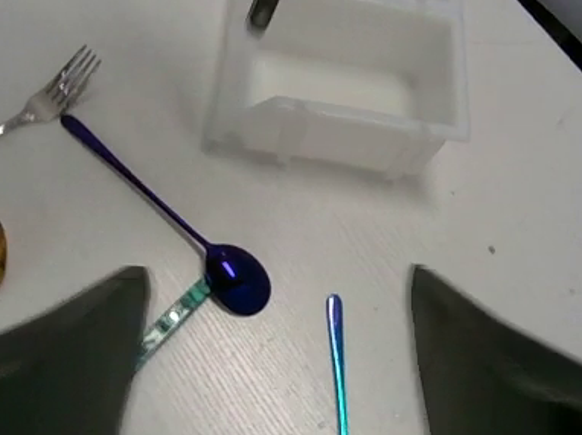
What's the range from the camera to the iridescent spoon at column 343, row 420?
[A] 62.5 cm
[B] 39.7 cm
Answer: B
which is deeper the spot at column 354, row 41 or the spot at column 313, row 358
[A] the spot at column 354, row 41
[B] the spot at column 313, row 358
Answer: A
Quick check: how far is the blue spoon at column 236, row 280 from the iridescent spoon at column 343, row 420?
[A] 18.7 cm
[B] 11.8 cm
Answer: B
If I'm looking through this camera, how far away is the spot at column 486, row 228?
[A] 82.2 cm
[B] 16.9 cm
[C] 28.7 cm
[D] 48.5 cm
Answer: D
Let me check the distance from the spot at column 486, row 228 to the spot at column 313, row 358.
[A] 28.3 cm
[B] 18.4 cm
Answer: B
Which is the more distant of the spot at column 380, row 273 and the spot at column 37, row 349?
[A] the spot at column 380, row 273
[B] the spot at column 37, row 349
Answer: A
